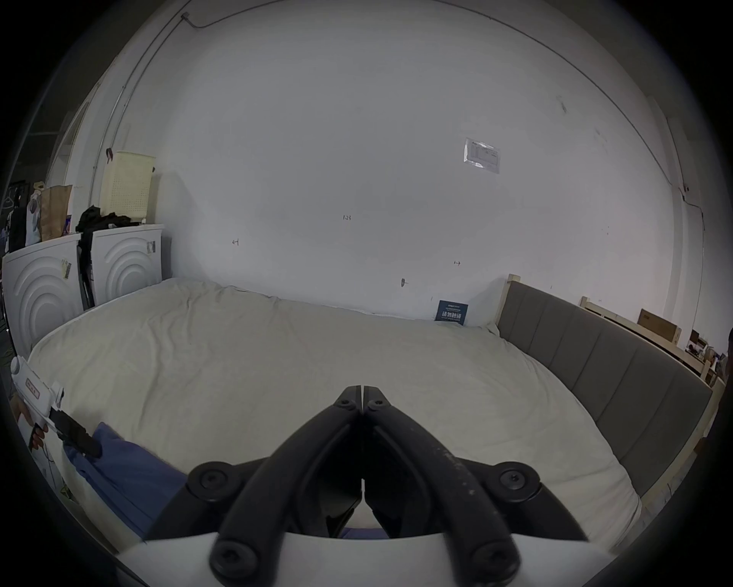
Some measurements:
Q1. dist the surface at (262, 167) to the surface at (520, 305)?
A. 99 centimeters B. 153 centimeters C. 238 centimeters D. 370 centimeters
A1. B

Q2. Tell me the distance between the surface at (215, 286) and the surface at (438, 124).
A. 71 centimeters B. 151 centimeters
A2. B

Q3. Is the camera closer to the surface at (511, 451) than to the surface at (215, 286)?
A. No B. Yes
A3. B

